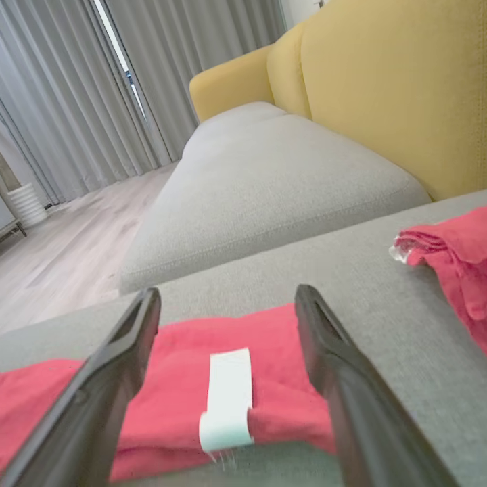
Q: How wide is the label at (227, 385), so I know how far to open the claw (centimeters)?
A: 2.5 cm, roughly.
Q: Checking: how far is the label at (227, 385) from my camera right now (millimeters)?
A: Its depth is about 185 mm.
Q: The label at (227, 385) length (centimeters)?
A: Roughly 5.5 cm.
